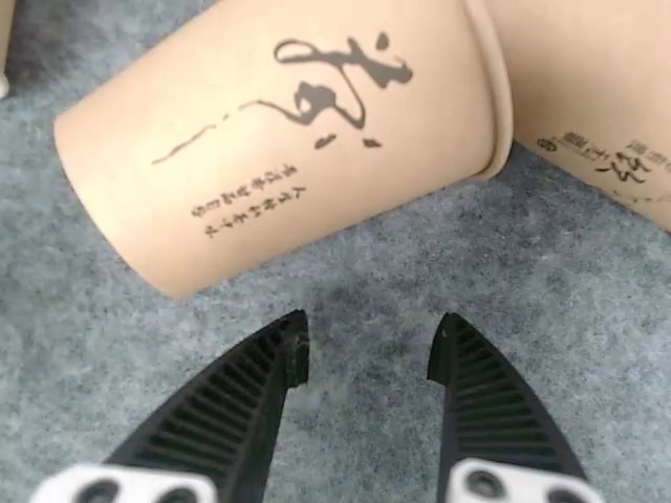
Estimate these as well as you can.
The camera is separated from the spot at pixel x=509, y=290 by 6.0 inches.
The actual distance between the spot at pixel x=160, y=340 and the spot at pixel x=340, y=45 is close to 4.0 inches.
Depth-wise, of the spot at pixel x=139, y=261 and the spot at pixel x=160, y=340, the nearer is the spot at pixel x=139, y=261.
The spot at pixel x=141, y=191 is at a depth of 3.7 inches.
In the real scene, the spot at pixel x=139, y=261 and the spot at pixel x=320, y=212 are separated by 1.6 inches, point to point.
